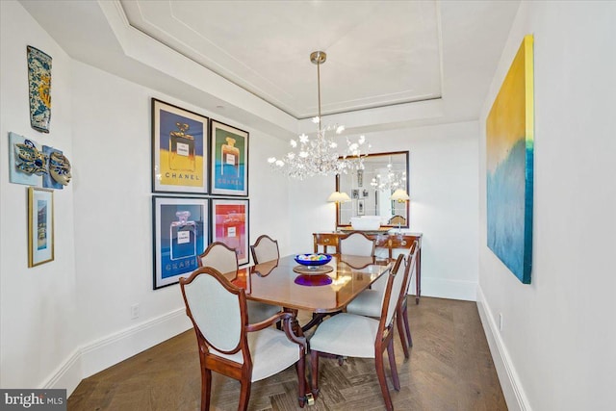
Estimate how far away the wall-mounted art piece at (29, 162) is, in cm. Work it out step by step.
Edges: (24, 137), (25, 185)
Physical size ≈ 27.6 cm
Size in pixels = √((25 − 24)² + (185 − 137)²) = 48 px
Focal length ≈ 300 px
Depth = focal length × physical size / size in pixels = 300 × 27.6 / 48 = 172.5 cm
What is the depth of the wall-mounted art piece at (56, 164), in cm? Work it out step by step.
Edges: (53, 147), (54, 189)
Physical size ≈ 28.1 cm
Size in pixels = √((54 − 53)² + (189 − 147)²) = 42 px
Depth = focal length × physical size / size in pixels = 300 × 28.1 / 42 = 200.7 cm
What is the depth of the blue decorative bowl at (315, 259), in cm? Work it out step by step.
Edges: (294, 259), (331, 259)
Physical size ≈ 33.0 cm
Size in pixels = 331 − 294 = 37 px
Depth = focal length × physical size / size in pixels = 300 × 33.0 / 37 = 267.6 cm
